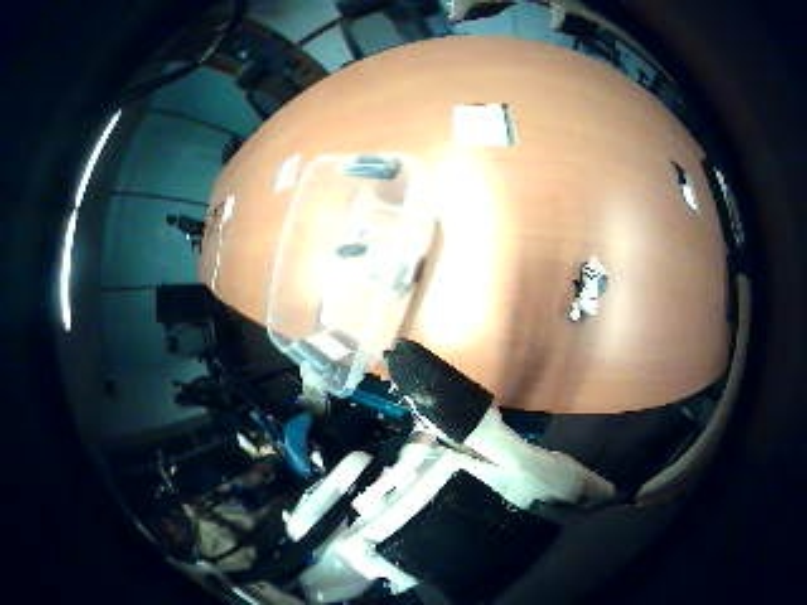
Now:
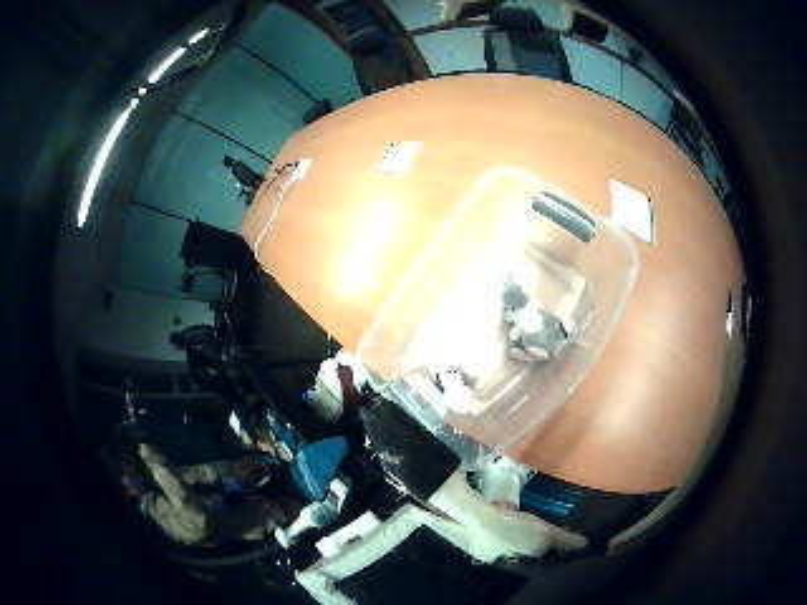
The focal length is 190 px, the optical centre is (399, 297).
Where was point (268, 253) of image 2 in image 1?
[222, 287]
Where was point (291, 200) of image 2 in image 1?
[227, 236]
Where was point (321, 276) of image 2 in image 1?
[260, 288]
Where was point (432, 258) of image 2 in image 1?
[286, 244]
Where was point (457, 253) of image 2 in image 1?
[315, 232]
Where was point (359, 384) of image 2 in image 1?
hidden
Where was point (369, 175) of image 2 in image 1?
[271, 194]
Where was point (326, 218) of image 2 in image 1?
[252, 241]
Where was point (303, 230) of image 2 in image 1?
[240, 257]
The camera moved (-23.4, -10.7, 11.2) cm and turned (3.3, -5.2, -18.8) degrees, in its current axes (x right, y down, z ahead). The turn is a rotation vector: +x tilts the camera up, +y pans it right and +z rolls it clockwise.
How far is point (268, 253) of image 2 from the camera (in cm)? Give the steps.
Match in image 1: (222, 287)
Lens distortion: too large to triangulate
Depth by eye: about 103.5 cm
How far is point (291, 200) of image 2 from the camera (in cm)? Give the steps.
Match in image 1: (227, 236)
Lens distortion: too large to triangulate
Depth by eye: about 101.8 cm
